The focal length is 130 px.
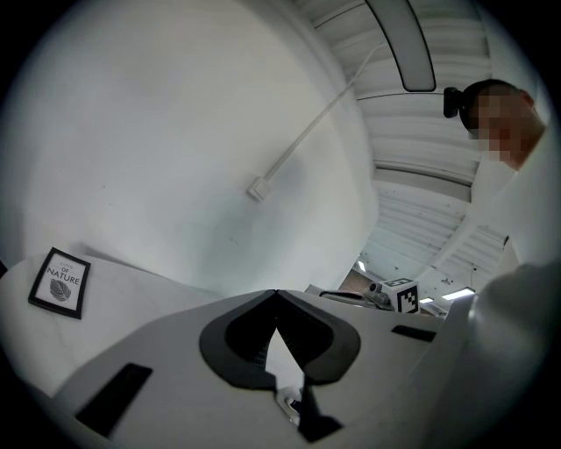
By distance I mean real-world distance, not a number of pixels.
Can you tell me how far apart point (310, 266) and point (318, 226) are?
33.6cm

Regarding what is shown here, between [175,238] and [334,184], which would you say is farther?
[334,184]

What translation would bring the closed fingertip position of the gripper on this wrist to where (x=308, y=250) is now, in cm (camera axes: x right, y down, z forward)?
(19.3, 12.7, 82.4)

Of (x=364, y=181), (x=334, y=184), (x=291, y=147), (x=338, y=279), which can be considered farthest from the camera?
(x=338, y=279)

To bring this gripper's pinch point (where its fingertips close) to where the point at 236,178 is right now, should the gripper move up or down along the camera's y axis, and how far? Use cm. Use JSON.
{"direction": "up", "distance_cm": 25.2}

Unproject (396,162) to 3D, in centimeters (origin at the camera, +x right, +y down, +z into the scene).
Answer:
(117.4, -63.5, 100.4)

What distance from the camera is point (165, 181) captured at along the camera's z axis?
0.380 metres

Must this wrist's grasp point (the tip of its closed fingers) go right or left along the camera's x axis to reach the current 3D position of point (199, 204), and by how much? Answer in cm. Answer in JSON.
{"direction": "left", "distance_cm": 33.1}

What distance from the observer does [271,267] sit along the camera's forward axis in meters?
0.787

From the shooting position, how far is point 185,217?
46.0 cm

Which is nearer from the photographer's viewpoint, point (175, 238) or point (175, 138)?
point (175, 138)

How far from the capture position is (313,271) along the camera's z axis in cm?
106.9

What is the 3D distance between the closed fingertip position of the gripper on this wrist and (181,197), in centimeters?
52.7

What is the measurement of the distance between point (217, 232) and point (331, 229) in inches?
33.09

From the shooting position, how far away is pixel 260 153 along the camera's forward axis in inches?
21.43

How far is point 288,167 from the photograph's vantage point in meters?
0.644

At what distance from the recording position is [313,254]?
98.9 cm

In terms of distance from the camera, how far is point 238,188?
0.546m

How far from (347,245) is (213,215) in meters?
1.279

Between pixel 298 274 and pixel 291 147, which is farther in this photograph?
pixel 298 274

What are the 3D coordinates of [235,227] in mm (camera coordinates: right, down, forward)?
(-207, 10, 591)

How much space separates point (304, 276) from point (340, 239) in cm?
48.3

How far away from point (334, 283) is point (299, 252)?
92.9 centimetres

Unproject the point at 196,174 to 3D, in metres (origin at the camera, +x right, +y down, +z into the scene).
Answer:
(-0.317, -0.196, 0.437)

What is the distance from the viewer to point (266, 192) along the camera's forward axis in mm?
596

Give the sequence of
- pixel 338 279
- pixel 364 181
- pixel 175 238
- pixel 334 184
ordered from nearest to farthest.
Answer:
pixel 175 238, pixel 334 184, pixel 364 181, pixel 338 279

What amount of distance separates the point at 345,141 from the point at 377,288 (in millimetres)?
992
